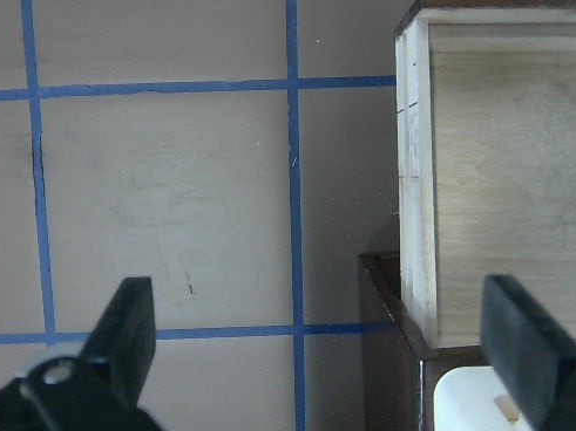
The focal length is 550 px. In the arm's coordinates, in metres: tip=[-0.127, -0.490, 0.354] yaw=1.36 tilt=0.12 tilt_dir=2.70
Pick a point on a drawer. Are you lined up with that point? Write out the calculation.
Drawer: pixel (527, 162)
Spot straight below the gripper: (289, 157)
Error right in the image ~ 0.171 m
Error up in the image ~ 0.005 m
Image right, in the arm's axes = (cos(yaw), sin(yaw)) = (cos(1.36), sin(1.36)) = (0.209, 0.978)
Image up, in the arm's axes = (-sin(yaw), cos(yaw)) = (-0.978, 0.209)
Move = error right * image right + error up * image up = 0.171 * (0.209, 0.978) + 0.005 * (-0.978, 0.209) = (0.031, 0.168) m
Goal = tip + move = (-0.127, -0.490) + (0.031, 0.168) = (-0.096, -0.322) m
Length of the move = sqrt(0.031**2 + 0.168**2) = 0.171 m
Lined up (within 0.02 m)? 0.171 >= 0.02, so no
